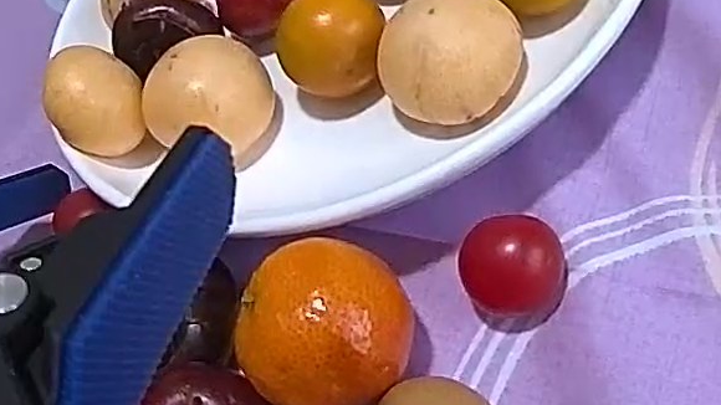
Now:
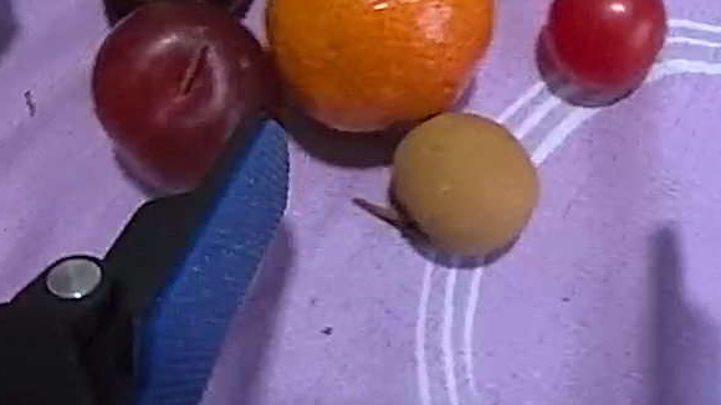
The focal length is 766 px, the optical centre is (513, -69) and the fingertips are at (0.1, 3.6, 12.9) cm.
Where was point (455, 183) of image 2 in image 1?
out of view
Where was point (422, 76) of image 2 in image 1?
[353, 369]
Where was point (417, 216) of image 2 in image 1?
out of view
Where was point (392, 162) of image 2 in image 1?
out of view
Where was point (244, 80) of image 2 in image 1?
out of view
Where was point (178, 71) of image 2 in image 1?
out of view
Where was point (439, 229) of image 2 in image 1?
out of view
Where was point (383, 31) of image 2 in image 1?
[309, 348]
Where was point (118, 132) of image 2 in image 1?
out of view
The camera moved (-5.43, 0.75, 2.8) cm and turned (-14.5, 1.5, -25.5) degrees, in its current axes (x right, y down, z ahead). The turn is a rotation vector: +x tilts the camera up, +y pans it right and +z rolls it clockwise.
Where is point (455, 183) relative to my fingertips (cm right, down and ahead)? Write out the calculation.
In image 1: out of view, so can't triangulate
Depth by eye ≈ 13.9 cm
Right of the camera ≈ -1.1 cm
Down from the camera ≈ 4.8 cm
From the fingertips = (right, down, depth) - fingertips = (-1.1, 4.8, 13.9) - (0.1, 3.6, 12.9) = (-1.2, 1.2, 1.0) cm
Would the fingertips close on that exact spot? maybe
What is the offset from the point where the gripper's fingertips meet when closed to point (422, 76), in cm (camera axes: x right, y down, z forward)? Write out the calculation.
In image 1: (353, 369)
Lens distortion: too large to triangulate
Depth by eye ≈ 14.1 cm
Right of the camera = (x - centre x) · depth / focal length = (422 - 513) · 14.1 / 766 = -1.7 cm
Down from the camera = (y - centre y) · depth / focal length = (76 - (-69)) · 14.1 / 766 = 2.7 cm
From the fingertips = (right, down, depth) - fingertips = (-1.7, 2.7, 14.1) - (0.1, 3.6, 12.9) = (-1.8, -0.9, 1.2) cm
Would the fingertips close on that exact spot? maybe
